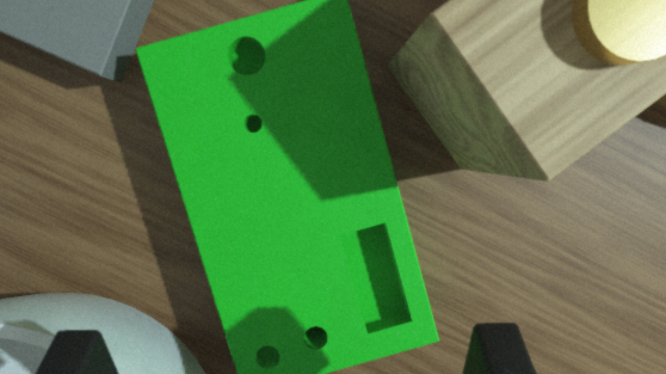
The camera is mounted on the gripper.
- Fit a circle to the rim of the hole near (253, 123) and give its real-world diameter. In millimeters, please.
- 6 mm
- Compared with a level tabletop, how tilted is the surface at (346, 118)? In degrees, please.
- 0°
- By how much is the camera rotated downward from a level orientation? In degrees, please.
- 85°
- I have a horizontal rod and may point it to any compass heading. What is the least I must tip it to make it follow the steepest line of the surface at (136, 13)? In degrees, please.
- 90°
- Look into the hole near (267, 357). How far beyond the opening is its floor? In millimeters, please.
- 5 mm
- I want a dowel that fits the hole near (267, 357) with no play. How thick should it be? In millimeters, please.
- 8 mm
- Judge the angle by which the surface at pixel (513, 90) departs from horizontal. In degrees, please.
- 0°
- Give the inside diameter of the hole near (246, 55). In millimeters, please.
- 11 mm
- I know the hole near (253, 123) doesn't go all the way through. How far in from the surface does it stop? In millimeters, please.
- 7 mm
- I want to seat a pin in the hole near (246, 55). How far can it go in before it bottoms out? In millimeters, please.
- 9 mm
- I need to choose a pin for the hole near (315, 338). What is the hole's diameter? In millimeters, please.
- 8 mm
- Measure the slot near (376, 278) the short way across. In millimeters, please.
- 15 mm
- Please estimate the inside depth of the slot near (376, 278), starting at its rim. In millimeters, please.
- 9 mm
